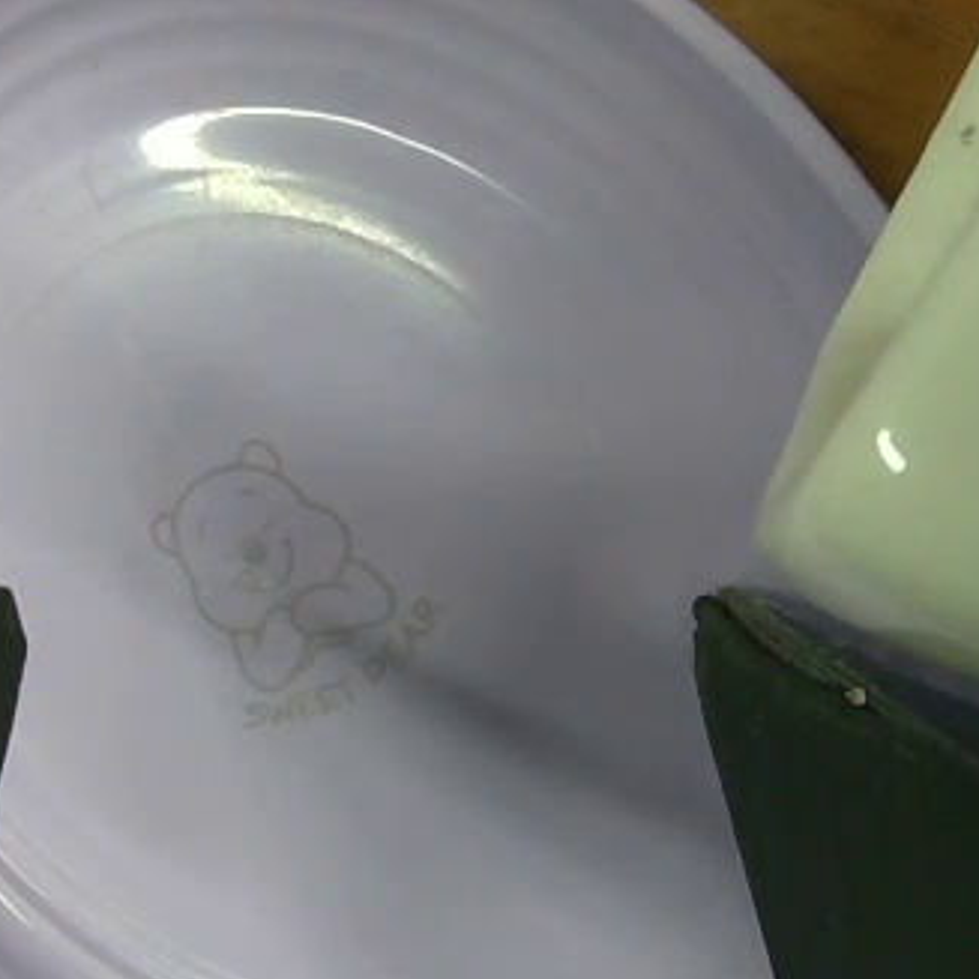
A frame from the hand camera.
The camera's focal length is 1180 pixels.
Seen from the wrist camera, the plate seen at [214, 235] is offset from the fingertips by 0.8 in left.
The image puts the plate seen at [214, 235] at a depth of 6.4 in.
